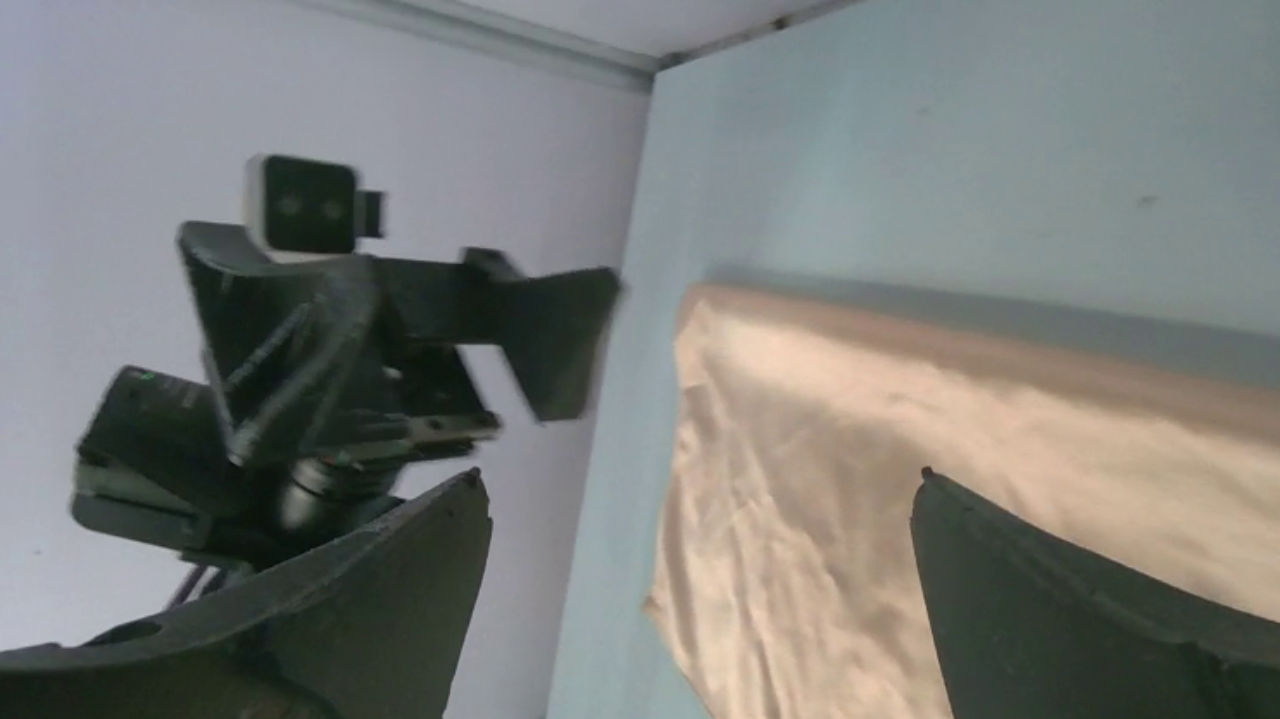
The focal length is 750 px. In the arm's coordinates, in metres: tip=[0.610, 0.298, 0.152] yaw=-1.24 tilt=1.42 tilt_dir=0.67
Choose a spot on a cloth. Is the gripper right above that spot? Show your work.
Cloth: at (1251, 490)
Going straight down, the gripper lands at: (1141, 524)
Offset right in the picture: about 0.031 m
Offset up in the picture: about 0.003 m
Picture right, in the arm's axes = (cos(yaw), sin(yaw)) = (cos(-1.24), sin(-1.24)) = (0.325, -0.946)
Picture up, in the arm's axes = (-sin(yaw), cos(yaw)) = (0.946, 0.325)
Move = offset right * picture right + offset up * picture up = 0.031 * (0.325, -0.946) + 0.003 * (0.946, 0.325) = (0.013, -0.028) m
Target = tip + move = (0.610, 0.298) + (0.013, -0.028) = (0.623, 0.270) m
Length of the move = sqrt(0.013^2 + (-0.028)^2) = 0.031 m
Lined up (within 0.02 m)? 0.031 >= 0.02, so no
